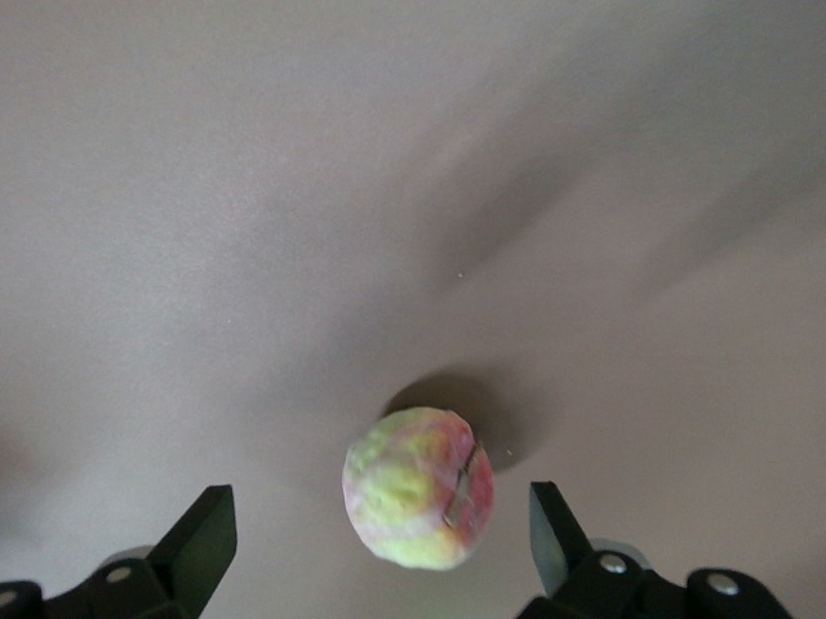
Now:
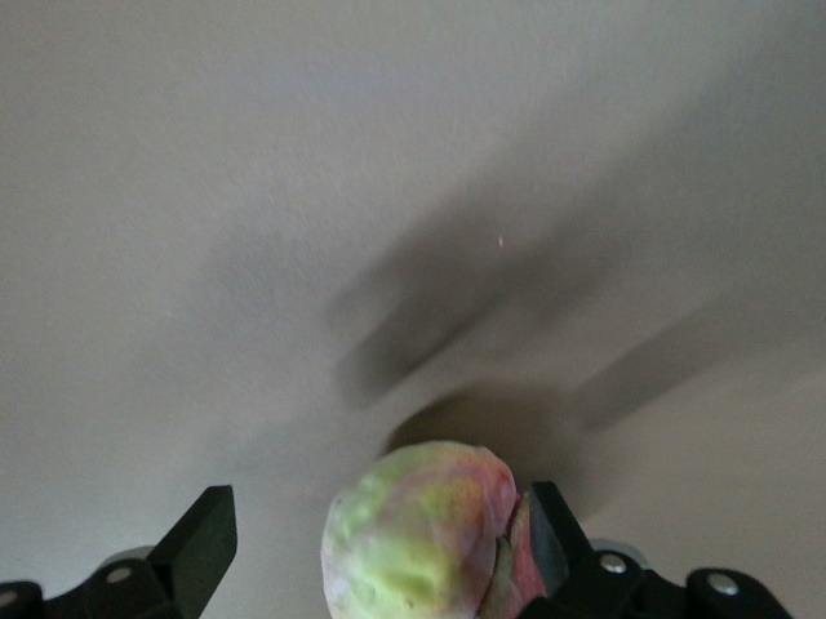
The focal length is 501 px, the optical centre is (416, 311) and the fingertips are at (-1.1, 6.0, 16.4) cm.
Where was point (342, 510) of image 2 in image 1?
[357, 452]
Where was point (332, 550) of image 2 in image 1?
[351, 478]
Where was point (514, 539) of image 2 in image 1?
[470, 470]
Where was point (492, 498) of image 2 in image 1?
[456, 443]
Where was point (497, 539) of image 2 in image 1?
[459, 469]
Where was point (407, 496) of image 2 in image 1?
[400, 442]
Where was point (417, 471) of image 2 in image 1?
[406, 426]
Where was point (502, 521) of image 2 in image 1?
[463, 458]
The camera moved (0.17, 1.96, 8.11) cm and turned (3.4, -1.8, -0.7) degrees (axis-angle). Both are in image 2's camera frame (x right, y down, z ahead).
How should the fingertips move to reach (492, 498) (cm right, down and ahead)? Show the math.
Same point in image 1: (456, 443)
Lens distortion: small
Without the rotation = (456, 443) rotated by (-3.4, 1.8, 0.7) degrees = (471, 476)
Shift in y = 476 - 498 = -22 px
Pixels from centre = 476 - 311 = 165 px
Depth = (focal length × move down - pixels from centre × move ahead) / shift = (501 × 1.96 - 165 × 8.11) / (-22) = (981.96 - 1338.15) / (-22) = -356.19 / (-22) = 16.2 cm
Right of the camera = (x - centre x) × depth / focal length = (492 - 416) × 16.2 / 501 = 2.5 cm
Down from the camera = (y - centre y) × depth / focal length = (498 - 311) × 16.2 / 501 = 6.0 cm
From the fingertips = (right, down, depth) - fingertips = (2.5, 6.0, 16.2) - (-1.1, 6.0, 16.4) = (3.6, 0.0, -0.2) cm
If I closed now, would that point be between the fingertips? maybe
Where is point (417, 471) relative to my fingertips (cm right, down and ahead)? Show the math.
Same point in image 1: (406, 426)
Lens distortion: small
Without the rotation = (406, 426) rotated by (-3.4, 1.8, 0.7) degrees = (420, 458)
Shift in y = 458 - 471 = -13 px
Pixels from centre = 458 - 311 = 147 px
Depth = (focal length × move down - pixels from centre × move ahead) / shift = (501 × 1.96 - 147 × 8.11) / (-13) = (981.96 - 1192.17) / (-13) = -210.21 / (-13) = 16.2 cm
Right of the camera = (x - centre x) × depth / focal length = (417 - 416) × 16.2 / 501 = 0.0 cm
Down from the camera = (y - centre y) × depth / focal length = (471 - 311) × 16.2 / 501 = 5.2 cm
From the fingertips = (right, down, depth) - fingertips = (0.0, 5.2, 16.2) - (-1.1, 6.0, 16.4) = (1.1, -0.8, -0.2) cm
If I closed now, would that point be between the fingertips? yes
